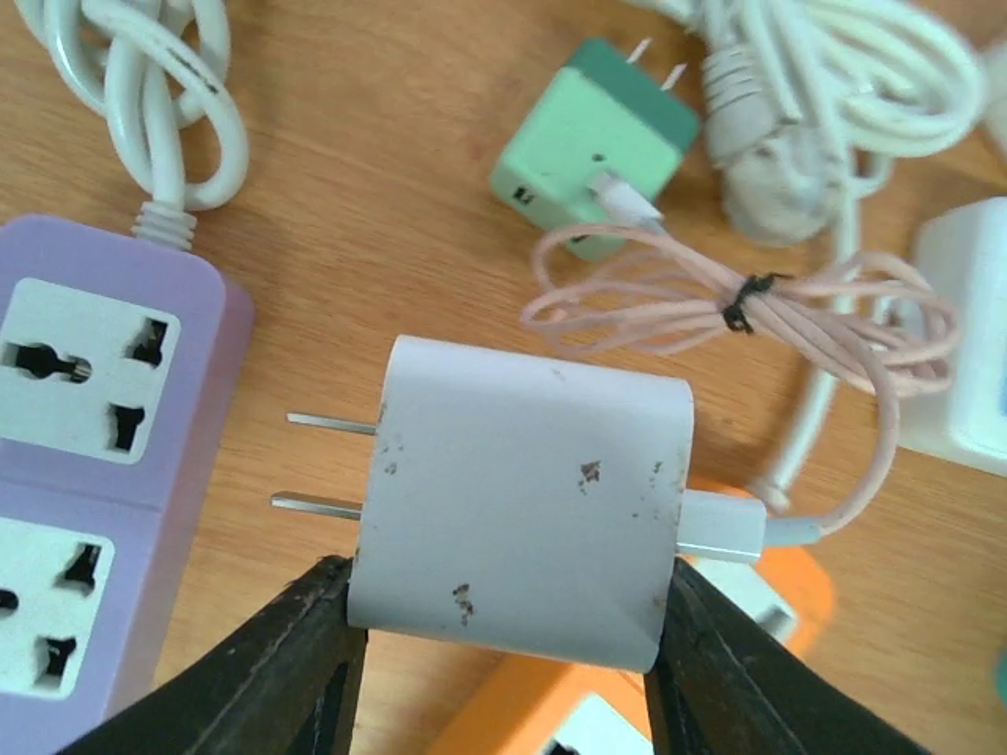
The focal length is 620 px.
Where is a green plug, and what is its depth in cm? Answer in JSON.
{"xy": [603, 118], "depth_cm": 16.1}
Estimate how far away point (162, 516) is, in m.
0.132
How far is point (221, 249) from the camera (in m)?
0.166
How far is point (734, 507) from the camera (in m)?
0.099
